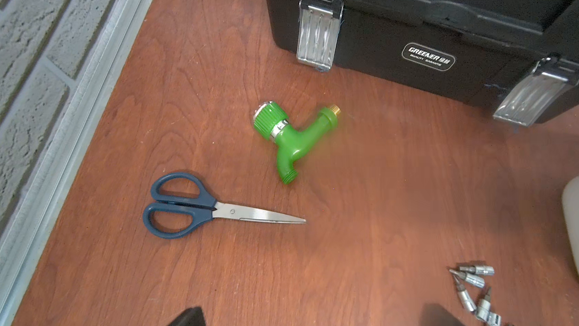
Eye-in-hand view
- Does moving the green tap leftward, as the camera sees it, eat into the gap between it and the scissors? Answer in JSON.
- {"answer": "yes"}
- If the green tap were moved halfway toward the scissors, would it then be right of the scissors in the camera's view? Answer in JSON.
- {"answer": "yes"}
- Cropping away the upper part of the picture bit by bit, which of the scissors or the green tap is the last to remain? Answer in JSON.
- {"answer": "the scissors"}
- Relative to the black toolbox at 437,21, is steering to the right a move toward or away from it? Answer in JSON.
- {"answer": "toward"}
